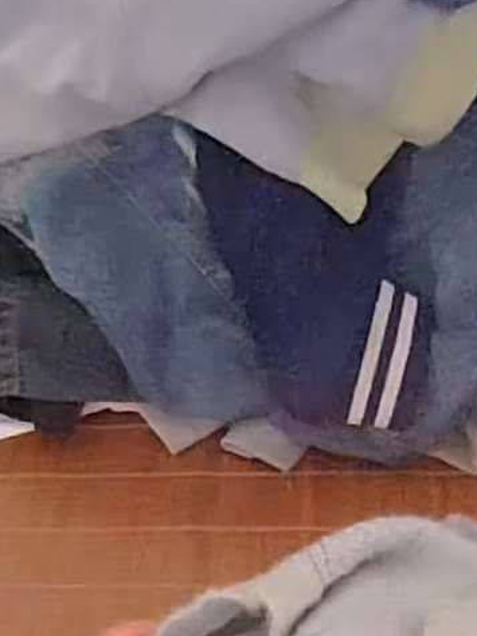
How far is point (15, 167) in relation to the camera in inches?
23.49

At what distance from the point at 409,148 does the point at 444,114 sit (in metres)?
0.030

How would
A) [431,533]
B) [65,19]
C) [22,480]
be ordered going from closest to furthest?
[431,533], [65,19], [22,480]

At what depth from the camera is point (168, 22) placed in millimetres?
539

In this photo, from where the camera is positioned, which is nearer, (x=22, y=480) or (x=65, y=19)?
(x=65, y=19)

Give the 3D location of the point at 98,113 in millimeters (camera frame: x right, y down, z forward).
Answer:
(-86, -123, 554)

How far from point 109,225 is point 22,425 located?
7.22 inches

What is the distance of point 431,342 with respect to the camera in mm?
590

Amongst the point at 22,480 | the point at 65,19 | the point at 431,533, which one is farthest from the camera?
the point at 22,480

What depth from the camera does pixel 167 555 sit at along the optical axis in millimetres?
593

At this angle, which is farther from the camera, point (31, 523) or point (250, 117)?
point (31, 523)

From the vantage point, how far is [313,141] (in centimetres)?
55.7

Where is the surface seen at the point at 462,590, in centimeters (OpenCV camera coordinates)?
(13.0, 15.7, 48.0)

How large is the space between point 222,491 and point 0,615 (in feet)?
0.586

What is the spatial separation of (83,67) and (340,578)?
345 millimetres

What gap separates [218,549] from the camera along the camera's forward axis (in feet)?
1.944

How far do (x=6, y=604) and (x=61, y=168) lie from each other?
0.297 m

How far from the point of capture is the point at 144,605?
0.569 m

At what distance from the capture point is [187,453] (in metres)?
0.645

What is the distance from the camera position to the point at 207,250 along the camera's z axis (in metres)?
0.613

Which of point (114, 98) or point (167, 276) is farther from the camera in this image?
point (167, 276)

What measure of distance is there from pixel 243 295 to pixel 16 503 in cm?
23.3

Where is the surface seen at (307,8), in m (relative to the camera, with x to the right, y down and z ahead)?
(0.040, -0.177, 0.537)
